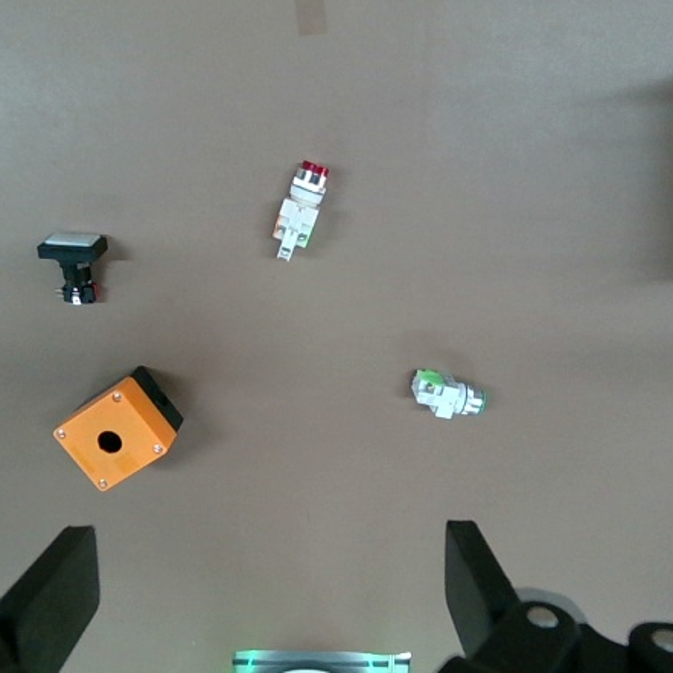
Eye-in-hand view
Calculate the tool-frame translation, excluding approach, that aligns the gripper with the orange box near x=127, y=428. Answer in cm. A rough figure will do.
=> Left: 15 centimetres; down: 7 centimetres.
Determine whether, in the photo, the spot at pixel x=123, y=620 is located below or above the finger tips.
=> Below.
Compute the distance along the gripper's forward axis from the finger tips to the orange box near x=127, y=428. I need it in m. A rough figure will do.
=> 0.34 metres.
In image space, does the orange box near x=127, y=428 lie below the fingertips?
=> No.
